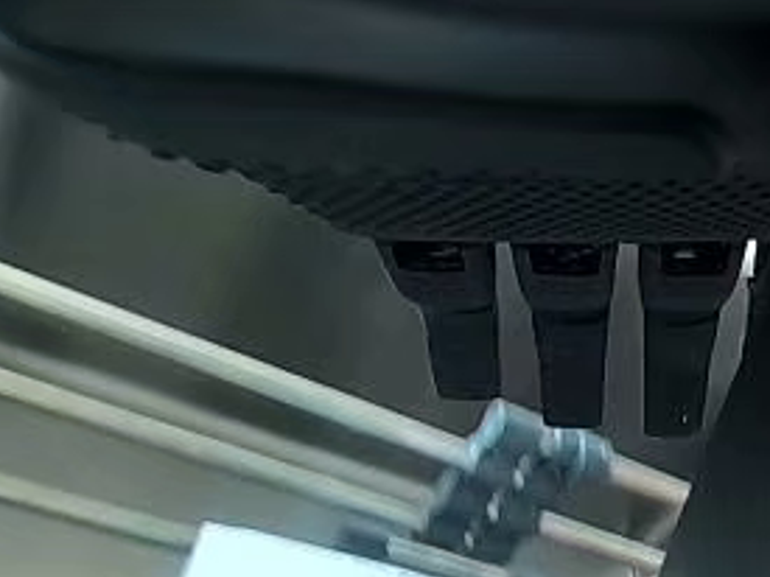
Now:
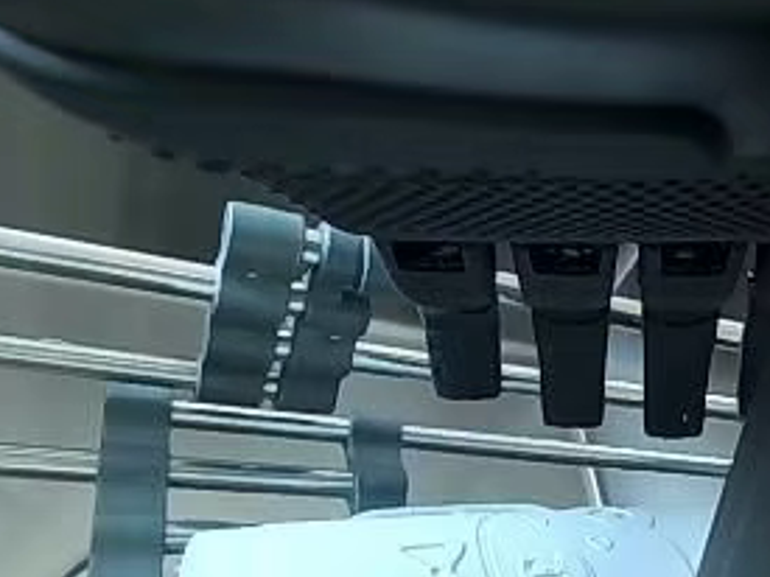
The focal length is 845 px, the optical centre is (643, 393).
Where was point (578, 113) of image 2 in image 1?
on the gripper
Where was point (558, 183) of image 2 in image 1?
on the gripper
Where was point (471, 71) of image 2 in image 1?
on the gripper
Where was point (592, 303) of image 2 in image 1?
on the gripper
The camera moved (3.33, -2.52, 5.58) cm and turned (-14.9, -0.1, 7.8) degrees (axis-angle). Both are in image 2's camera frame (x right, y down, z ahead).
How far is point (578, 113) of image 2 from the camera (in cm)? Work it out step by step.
Same point in image 1: it moves with the camera, so can't triangulate
Depth by eye: about 5.8 cm
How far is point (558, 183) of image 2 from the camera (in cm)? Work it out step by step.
Same point in image 1: it moves with the camera, so can't triangulate
Depth by eye: about 7.7 cm
